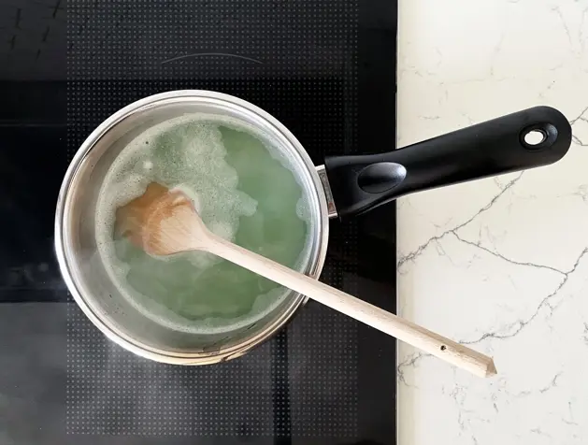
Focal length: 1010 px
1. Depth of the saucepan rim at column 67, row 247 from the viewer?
683 millimeters
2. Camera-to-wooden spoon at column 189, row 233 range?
681 millimeters
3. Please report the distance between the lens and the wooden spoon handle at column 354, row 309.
624 millimeters
